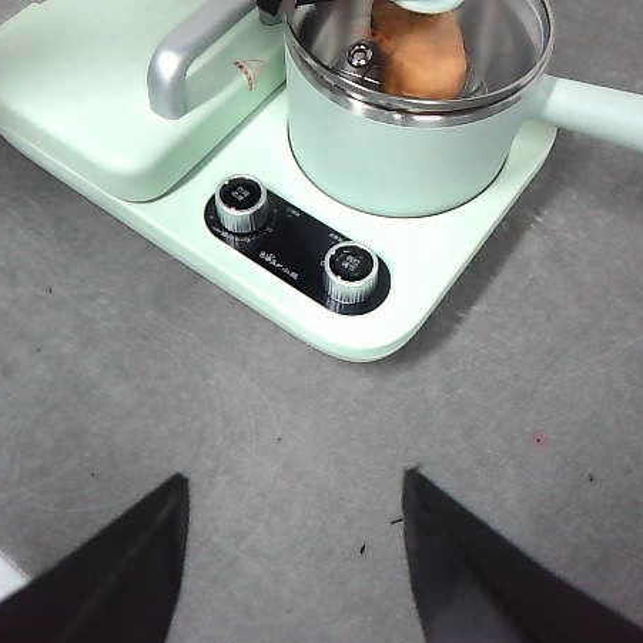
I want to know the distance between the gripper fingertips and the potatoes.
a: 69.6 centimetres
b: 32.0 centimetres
b
